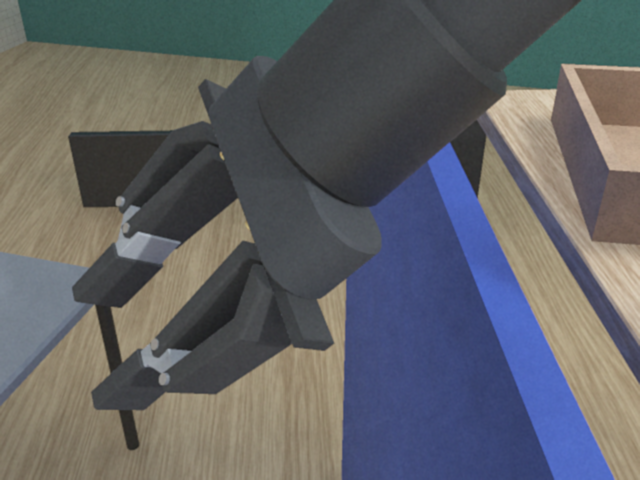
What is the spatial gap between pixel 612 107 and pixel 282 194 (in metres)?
0.75

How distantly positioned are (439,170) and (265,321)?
0.22 metres

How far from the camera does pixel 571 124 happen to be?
30.18 inches

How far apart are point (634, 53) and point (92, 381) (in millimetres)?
2873

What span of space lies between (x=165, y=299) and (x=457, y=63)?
1849 mm

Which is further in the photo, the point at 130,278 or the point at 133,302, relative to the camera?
the point at 133,302

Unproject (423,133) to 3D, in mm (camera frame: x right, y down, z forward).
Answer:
(32, -33, 210)

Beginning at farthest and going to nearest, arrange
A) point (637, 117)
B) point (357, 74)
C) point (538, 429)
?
point (637, 117)
point (538, 429)
point (357, 74)

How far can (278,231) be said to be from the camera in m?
0.23

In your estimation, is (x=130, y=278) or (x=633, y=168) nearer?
(x=130, y=278)

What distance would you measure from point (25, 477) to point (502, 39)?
4.997 ft

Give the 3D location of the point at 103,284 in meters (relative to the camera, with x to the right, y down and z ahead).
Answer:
(-0.098, 0.020, 0.308)

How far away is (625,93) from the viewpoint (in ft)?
2.77

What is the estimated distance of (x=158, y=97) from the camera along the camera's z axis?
10.976ft

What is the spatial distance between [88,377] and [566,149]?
1.33 metres

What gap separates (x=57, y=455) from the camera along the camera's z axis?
1.49 metres

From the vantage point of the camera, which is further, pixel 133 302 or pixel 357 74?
pixel 133 302

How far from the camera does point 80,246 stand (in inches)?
86.72

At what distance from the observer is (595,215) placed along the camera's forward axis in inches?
24.98

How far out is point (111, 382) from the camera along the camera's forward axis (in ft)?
0.92

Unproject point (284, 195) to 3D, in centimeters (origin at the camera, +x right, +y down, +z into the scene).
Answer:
(-1.2, -1.5, 22.7)

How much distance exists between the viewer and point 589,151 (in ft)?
2.22

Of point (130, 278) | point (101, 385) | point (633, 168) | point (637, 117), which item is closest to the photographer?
point (101, 385)
